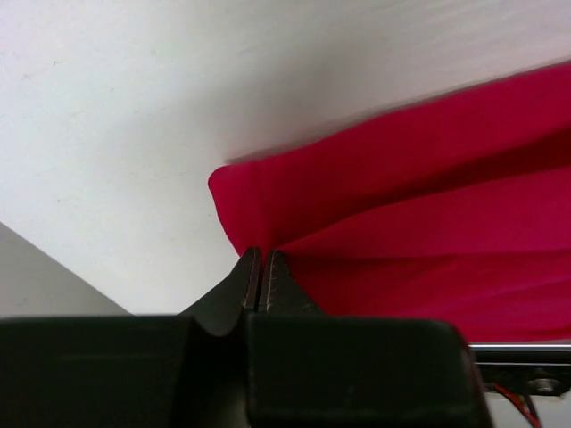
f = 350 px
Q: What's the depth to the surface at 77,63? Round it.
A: approx. 14 centimetres
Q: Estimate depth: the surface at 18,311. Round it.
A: approx. 29 centimetres
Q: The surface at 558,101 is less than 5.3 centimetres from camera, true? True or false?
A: false
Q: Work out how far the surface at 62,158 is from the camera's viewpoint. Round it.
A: approx. 18 centimetres
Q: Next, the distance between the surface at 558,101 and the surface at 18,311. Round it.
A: approx. 38 centimetres
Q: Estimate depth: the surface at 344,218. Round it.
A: approx. 16 centimetres
